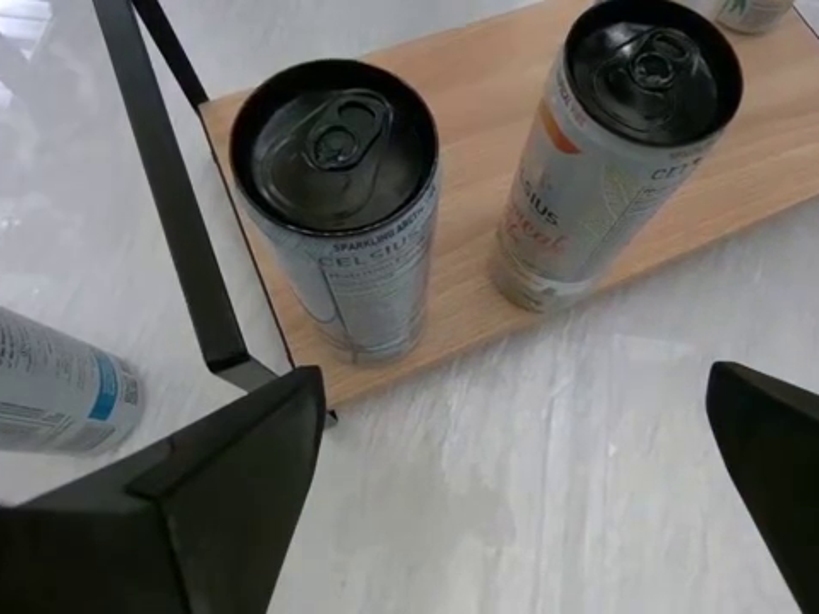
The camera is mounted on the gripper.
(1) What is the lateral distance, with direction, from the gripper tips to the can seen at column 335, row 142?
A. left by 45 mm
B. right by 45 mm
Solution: A
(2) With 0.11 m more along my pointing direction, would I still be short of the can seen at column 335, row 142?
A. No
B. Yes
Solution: A
